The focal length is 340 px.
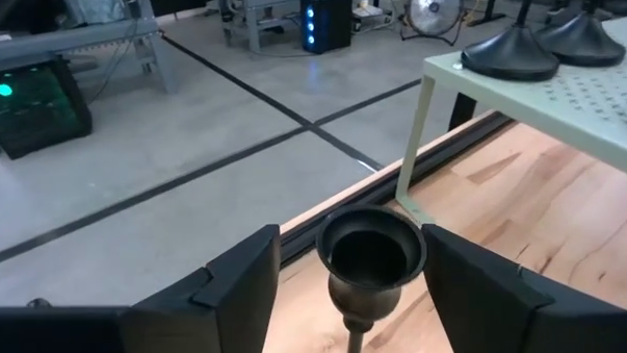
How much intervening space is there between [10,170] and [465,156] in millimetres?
2410

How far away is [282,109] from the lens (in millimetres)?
2459

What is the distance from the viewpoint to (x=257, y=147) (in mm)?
2053

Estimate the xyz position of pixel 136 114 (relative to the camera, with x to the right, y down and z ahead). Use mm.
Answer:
(-1268, -447, 2446)

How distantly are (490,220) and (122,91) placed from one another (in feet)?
10.060

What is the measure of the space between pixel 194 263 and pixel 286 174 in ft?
2.246

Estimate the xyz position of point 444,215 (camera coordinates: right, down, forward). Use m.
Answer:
(0.140, 0.041, 0.355)

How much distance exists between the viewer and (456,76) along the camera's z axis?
0.249 metres

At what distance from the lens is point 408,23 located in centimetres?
377.2

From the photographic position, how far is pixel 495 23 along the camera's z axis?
3981 mm

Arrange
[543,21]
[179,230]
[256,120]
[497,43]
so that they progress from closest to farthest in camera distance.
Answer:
[497,43], [179,230], [256,120], [543,21]

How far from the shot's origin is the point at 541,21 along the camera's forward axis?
373.7 cm

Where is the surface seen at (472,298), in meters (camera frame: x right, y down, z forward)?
(0.036, 0.028, 0.075)

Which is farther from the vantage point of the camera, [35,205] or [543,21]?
[543,21]

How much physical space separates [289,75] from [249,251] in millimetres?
3057

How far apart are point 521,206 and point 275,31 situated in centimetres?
411.1

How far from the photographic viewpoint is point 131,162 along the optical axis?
1.957 metres

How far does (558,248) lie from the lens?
1.031ft

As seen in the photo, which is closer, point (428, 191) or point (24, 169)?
point (428, 191)

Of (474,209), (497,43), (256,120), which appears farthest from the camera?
(256,120)

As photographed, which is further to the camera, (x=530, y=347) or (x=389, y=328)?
(x=389, y=328)

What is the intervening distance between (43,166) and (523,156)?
7.754 ft

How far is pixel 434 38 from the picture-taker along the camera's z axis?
12.337ft
